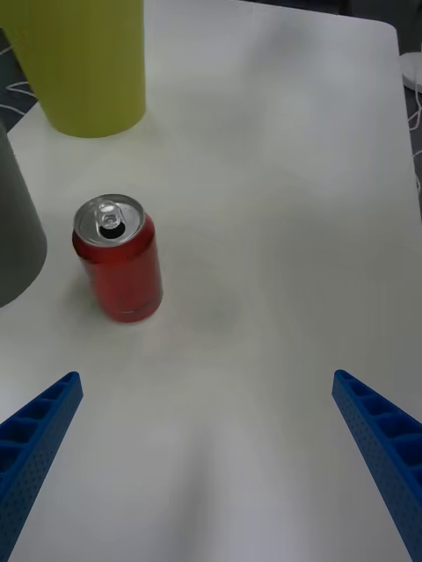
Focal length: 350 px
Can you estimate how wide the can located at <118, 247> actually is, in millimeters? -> roughly 60 mm
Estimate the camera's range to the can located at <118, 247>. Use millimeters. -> roughly 257 mm
